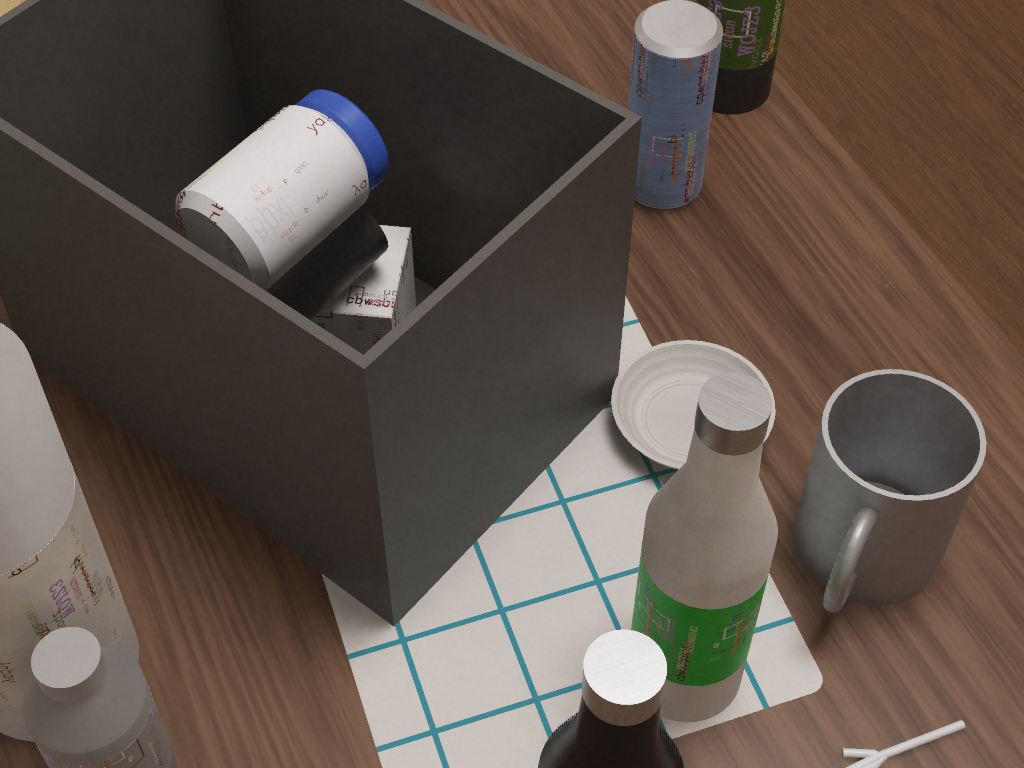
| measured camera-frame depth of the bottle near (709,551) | 677 mm |
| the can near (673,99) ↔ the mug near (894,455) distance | 254 mm |
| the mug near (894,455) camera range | 858 mm |
